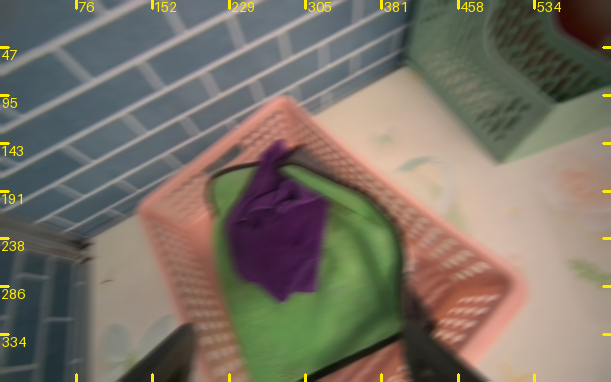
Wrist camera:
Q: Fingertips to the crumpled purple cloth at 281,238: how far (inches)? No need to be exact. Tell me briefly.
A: Around 8 inches, I'd say.
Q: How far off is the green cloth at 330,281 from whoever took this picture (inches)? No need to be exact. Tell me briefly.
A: Approximately 10 inches.
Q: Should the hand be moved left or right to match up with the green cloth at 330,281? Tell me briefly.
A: Looks like right.
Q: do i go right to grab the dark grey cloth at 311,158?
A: yes
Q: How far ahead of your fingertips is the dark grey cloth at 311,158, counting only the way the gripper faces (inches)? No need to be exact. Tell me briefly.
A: Close to 10 inches.
